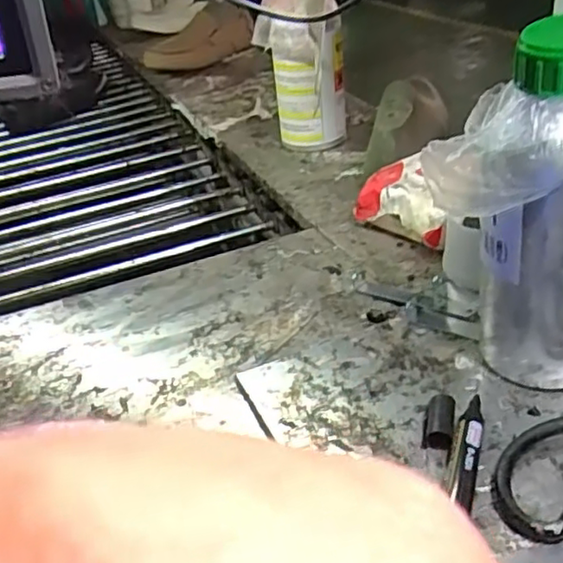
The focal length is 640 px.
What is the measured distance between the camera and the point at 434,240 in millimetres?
616

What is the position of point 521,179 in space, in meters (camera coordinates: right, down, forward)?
(0.130, -0.055, 0.360)

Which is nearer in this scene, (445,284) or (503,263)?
(503,263)

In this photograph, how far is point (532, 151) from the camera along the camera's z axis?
34.8cm

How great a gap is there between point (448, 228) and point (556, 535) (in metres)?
0.310

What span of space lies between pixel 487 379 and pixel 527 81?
20.2 cm

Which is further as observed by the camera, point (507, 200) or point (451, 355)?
point (451, 355)

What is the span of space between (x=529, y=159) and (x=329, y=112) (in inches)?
19.55

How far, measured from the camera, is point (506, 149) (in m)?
0.357

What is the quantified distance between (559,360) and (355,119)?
0.619 m

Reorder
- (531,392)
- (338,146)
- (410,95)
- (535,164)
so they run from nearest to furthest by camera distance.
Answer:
1. (535,164)
2. (531,392)
3. (410,95)
4. (338,146)

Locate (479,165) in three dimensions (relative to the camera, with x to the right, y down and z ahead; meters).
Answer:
(0.112, -0.065, 0.378)

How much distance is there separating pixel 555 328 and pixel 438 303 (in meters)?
0.116

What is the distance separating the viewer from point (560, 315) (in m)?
0.440

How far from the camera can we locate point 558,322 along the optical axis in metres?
0.442

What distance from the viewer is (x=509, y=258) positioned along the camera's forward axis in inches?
15.80

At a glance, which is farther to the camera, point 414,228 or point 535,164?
point 414,228

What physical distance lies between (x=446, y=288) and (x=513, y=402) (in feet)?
0.470

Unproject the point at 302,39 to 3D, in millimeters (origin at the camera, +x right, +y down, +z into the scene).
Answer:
(24, -285, 787)

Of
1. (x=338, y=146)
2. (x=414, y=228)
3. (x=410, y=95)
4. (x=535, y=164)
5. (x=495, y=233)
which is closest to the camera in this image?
(x=535, y=164)

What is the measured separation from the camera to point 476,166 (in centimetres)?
37.9

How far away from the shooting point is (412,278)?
22.79 inches

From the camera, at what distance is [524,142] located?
34.9cm
